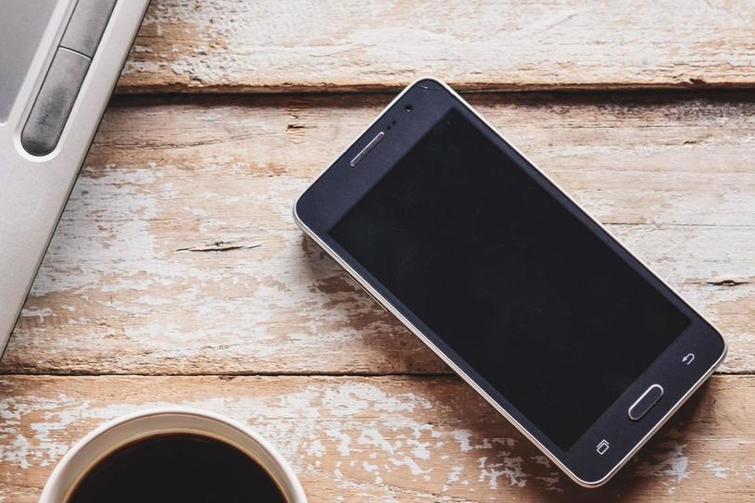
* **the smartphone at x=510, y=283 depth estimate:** 40 centimeters
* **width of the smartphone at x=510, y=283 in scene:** 7 centimeters
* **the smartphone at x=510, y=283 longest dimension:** 14 centimeters
